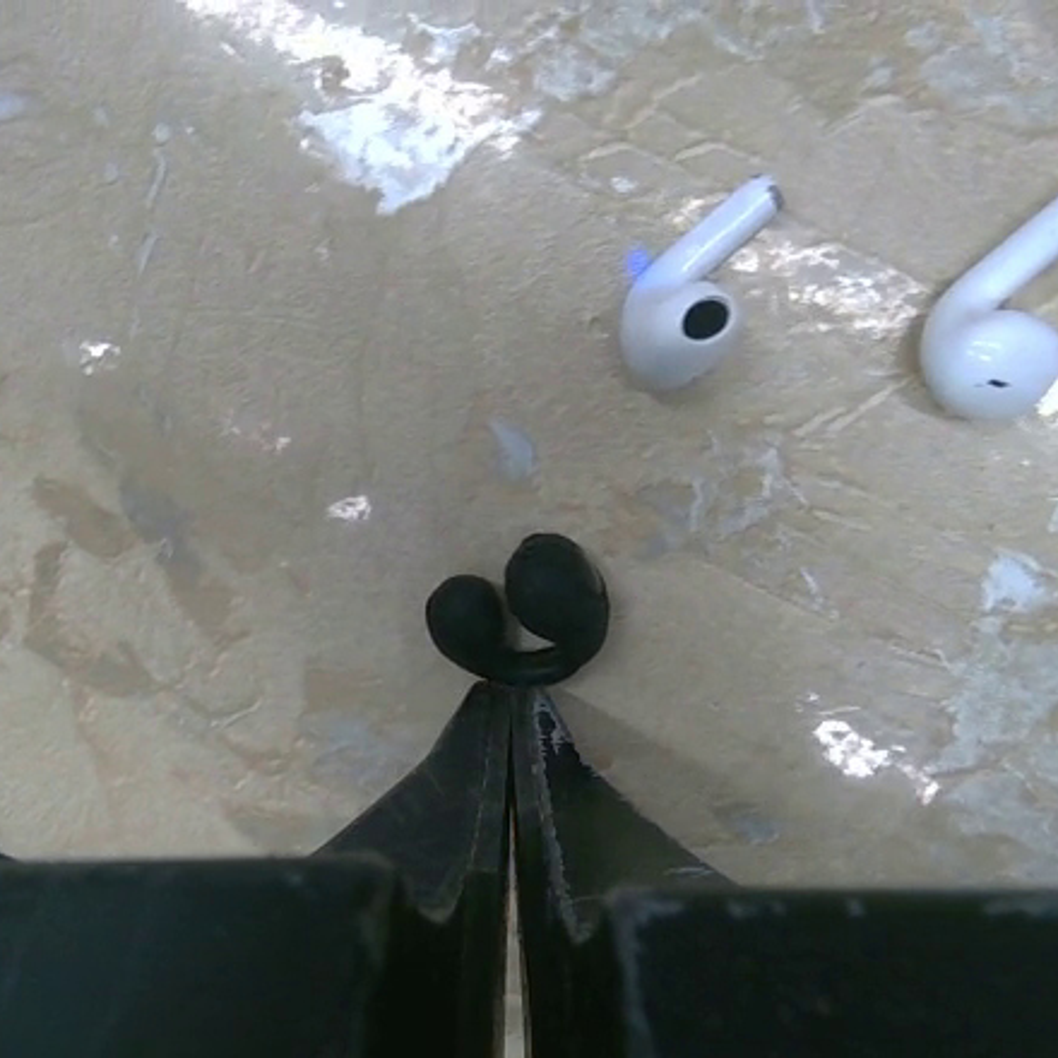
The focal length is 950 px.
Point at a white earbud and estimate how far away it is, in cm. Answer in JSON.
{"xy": [676, 318], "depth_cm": 12.0}
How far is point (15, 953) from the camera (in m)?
0.032
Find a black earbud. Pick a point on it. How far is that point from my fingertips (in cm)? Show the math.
Where the fingertips would meet: pixel (512, 705), depth ≈ 14.9 cm
Black earbud: pixel (554, 587), depth ≈ 13.9 cm
Forward = object depth − fingertip depth = 13.9 − 14.9 = -1.0 cm
Right of the fingertips ≈ 0.6 cm
Down from the fingertips ≈ -1.8 cm
Straight-line distance = √(forward² + right² + down²) = √((-1.0)² + 0.6² + (-1.8)²) = 2.1 cm
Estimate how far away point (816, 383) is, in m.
0.136
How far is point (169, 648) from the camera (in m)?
0.159
